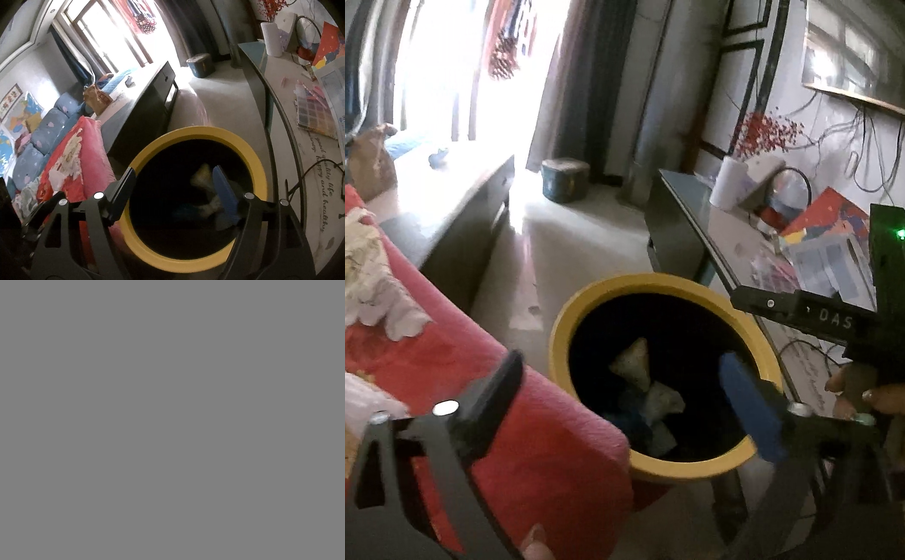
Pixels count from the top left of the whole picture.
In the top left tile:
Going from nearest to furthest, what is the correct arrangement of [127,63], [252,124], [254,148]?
[254,148] < [252,124] < [127,63]

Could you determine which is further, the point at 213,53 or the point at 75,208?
the point at 213,53

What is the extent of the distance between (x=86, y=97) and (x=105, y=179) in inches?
37.16

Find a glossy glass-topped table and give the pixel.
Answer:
(280, 133)

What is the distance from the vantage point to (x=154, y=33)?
211.2cm

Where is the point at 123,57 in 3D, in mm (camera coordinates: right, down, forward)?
(-975, -1567, 2149)

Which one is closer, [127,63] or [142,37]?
[142,37]

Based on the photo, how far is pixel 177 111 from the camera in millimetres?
1268

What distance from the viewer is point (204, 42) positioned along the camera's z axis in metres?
1.37

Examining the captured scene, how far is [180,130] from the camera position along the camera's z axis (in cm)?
28.9

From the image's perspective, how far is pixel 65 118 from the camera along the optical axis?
6.972 feet

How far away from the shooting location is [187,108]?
4.005 ft

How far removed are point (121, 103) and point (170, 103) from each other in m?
0.52

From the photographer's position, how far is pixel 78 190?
215mm

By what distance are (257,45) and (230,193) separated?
1030mm

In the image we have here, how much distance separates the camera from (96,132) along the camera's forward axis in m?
0.60

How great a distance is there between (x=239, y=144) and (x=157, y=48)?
8.753ft

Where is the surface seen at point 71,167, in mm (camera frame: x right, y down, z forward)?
(-298, 91, 298)
